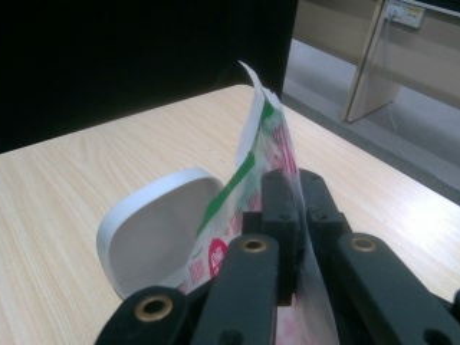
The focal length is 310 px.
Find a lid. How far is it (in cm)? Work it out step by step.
Pixel: (147, 233)
Edge pixels: (122, 296), (175, 173)
Span in pixels = sqrt((175 - 122)^2 + (296 - 173)^2) = 134 px
Actual span: about 7.1 cm
Distance = focal length * actual span / span in pixels = 310 * 7.1 / 134 = 16.4 cm
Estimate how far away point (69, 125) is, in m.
0.819
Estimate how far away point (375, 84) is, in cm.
181.2
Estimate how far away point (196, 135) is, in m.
0.494
